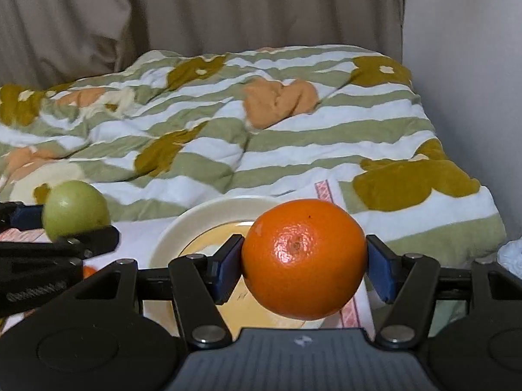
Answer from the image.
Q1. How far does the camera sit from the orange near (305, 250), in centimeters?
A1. 11.0 centimeters

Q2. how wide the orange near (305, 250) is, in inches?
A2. 1.9 inches

